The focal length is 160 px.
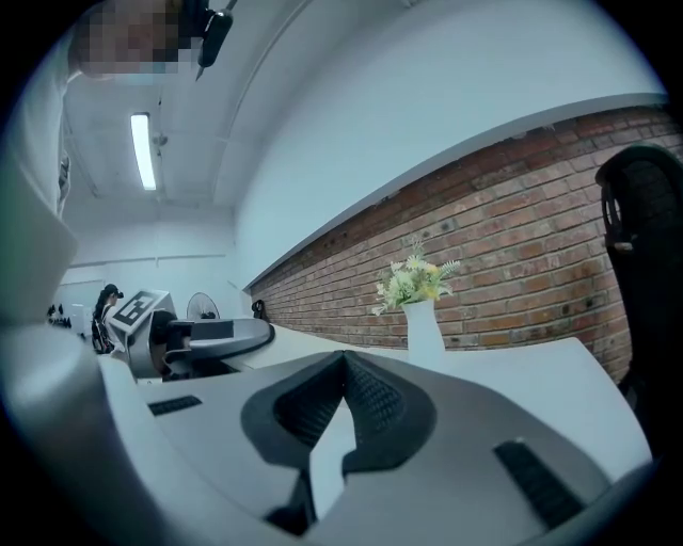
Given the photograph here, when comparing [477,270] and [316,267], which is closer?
[477,270]

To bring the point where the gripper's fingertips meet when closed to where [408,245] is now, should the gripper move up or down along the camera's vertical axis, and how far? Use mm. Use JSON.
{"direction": "up", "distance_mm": 177}

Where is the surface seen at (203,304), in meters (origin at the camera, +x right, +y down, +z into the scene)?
(-2.211, 0.500, 2.020)

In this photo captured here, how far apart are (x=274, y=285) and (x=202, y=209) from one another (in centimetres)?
247.9

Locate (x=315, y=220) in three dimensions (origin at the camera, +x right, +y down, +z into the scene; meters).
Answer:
(-0.180, -0.322, 0.952)

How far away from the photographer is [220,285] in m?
2.440

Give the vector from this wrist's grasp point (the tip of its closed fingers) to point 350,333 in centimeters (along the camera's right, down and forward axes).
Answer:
(4.5, 33.9, 89.4)

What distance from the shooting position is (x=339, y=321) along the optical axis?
3.489 feet

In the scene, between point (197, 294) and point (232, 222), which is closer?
point (197, 294)

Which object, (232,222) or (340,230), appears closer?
(340,230)

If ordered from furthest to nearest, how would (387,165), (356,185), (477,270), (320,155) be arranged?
(320,155) → (356,185) → (387,165) → (477,270)

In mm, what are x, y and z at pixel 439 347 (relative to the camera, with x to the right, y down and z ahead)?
(217, 172, 321)

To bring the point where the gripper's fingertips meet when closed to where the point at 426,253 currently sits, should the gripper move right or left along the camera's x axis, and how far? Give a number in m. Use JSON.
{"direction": "right", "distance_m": 0.360}

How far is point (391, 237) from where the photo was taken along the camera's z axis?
76.7 cm

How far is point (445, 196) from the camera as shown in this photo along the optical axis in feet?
1.864

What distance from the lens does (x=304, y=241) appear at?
43.05 inches

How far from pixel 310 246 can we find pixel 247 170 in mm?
2084

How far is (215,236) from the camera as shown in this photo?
100.19 inches

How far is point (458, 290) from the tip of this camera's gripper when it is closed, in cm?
65.4

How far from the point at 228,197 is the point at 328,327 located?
123.64 inches

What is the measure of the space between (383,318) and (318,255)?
649 mm

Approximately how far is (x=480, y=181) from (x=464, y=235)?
22.5 cm

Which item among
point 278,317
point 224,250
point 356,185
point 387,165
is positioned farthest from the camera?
point 224,250

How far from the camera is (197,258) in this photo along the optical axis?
7.427 ft

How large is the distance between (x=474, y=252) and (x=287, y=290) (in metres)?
1.539

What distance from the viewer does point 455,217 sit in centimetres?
55.4

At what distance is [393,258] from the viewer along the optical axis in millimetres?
767
